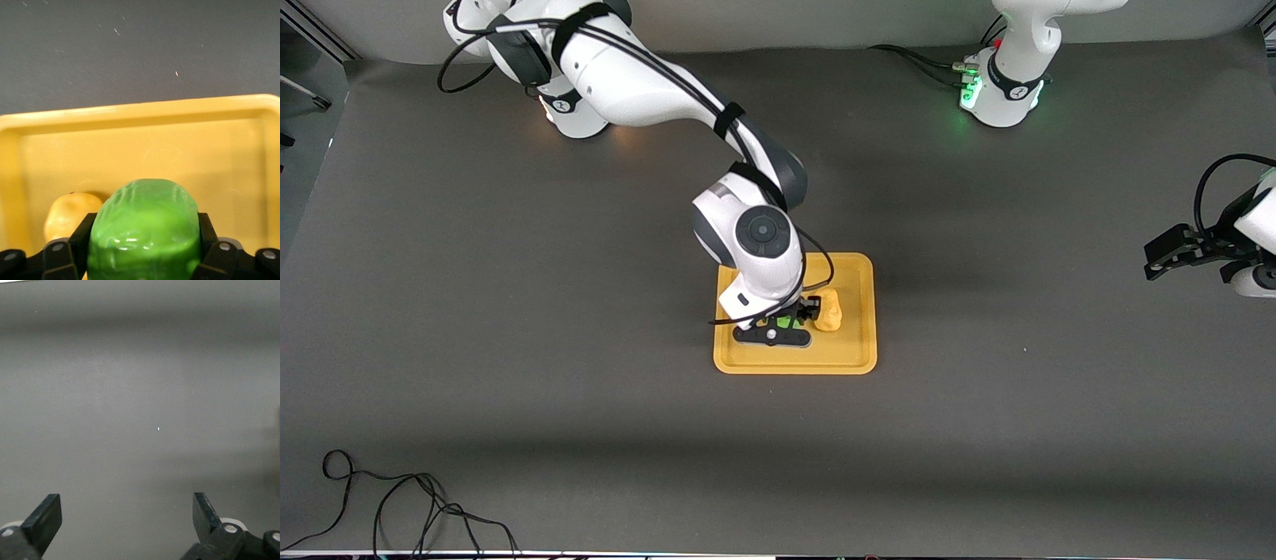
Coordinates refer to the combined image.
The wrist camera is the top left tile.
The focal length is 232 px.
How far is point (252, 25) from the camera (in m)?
0.244
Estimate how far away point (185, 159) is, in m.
0.259
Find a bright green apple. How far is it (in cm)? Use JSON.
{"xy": [143, 233], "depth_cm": 11.2}
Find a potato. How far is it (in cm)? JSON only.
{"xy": [66, 217], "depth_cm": 23.0}
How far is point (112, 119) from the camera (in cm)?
23.2
